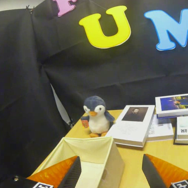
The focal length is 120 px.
Q1. Depth reading at the surface at [118, 45]? I need it in centimeters.
A1. about 71.6 cm

Q2. Roughly how much farther back than the cream fabric storage box located at [107, 164] is the penguin plush located at [96, 116]? I need it in centimeters.
A2. about 31.5 cm

Q3. Which is closest to the camera between the surface at [48, 106] and the surface at [103, 86]?
A3. the surface at [103, 86]

Q4. The surface at [103, 145] is less than 19 cm from camera, true?
A4. no

Q5. i need the depth for the surface at [27, 116]
I need it in centimeters.
A5. about 88.4 cm

Q6. What depth would a depth sensor at the camera report for the surface at [67, 55]? I need it in centimeters.
A6. about 90.8 cm

